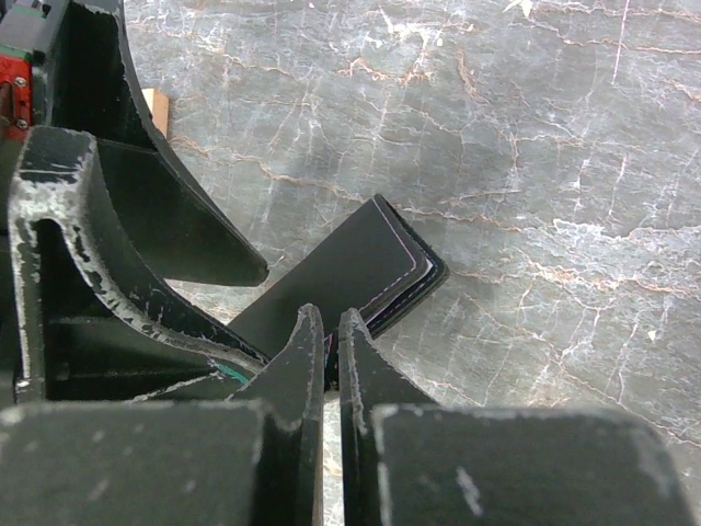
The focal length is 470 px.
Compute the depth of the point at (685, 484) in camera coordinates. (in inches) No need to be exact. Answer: It's about 7 in away.
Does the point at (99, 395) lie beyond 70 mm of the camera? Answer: yes
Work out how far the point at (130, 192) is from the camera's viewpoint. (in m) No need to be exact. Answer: I'd estimate 0.16 m.
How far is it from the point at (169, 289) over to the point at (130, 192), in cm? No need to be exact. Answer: Approximately 6 cm.
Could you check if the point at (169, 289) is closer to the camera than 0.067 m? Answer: no
